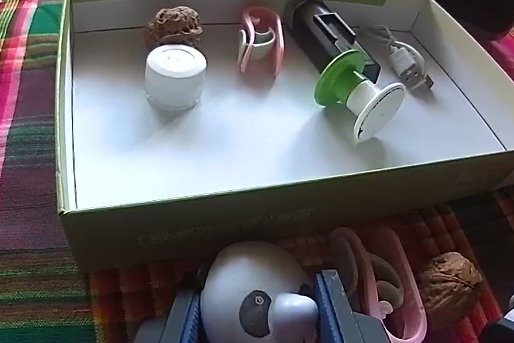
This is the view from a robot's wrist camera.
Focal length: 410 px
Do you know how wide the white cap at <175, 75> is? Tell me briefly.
Around 2.6 cm across.
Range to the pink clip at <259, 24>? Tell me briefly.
About 21.7 cm.
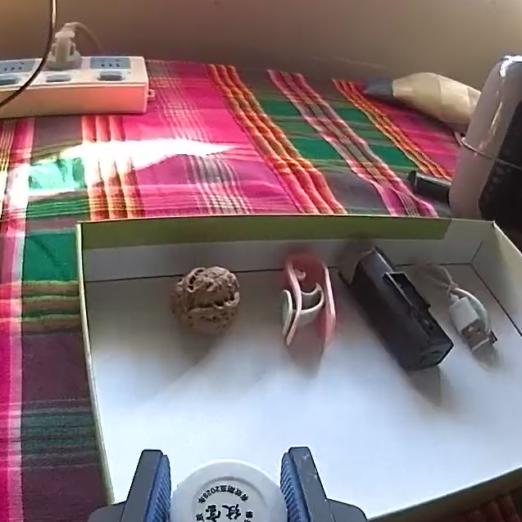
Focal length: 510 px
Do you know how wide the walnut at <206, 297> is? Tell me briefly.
Around 2.8 cm across.
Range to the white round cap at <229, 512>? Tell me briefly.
About 10.6 cm.
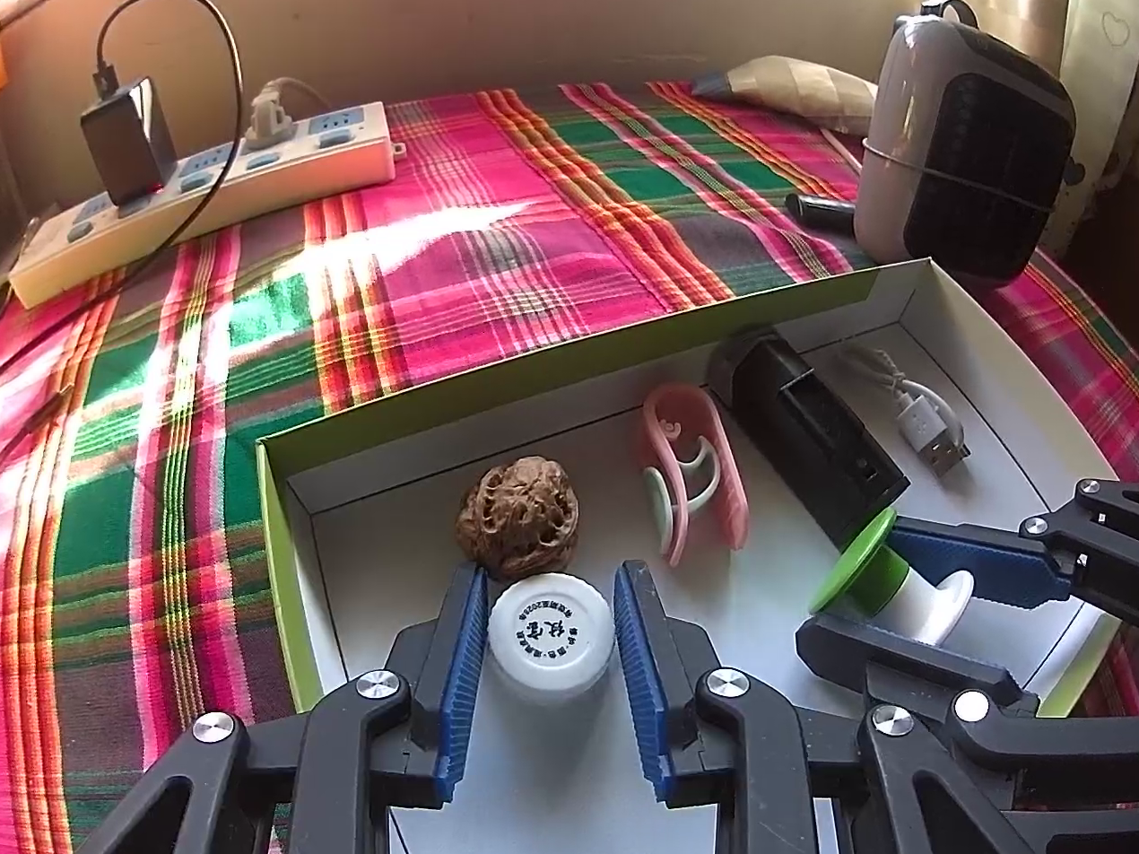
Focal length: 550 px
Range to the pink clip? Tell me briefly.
About 14.8 cm.
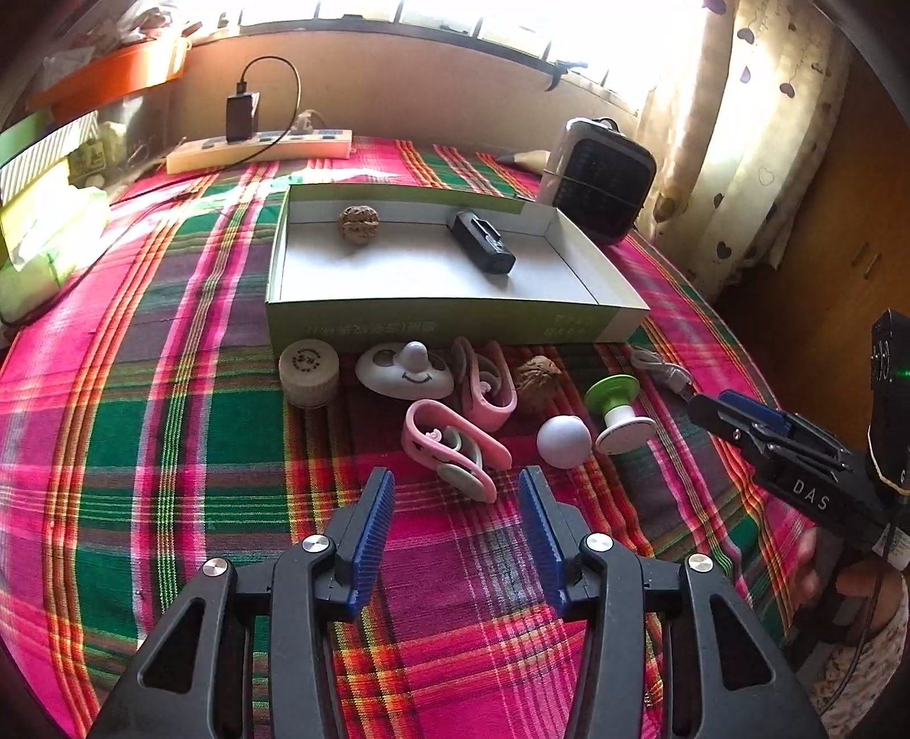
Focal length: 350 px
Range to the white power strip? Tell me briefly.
About 33.3 cm.
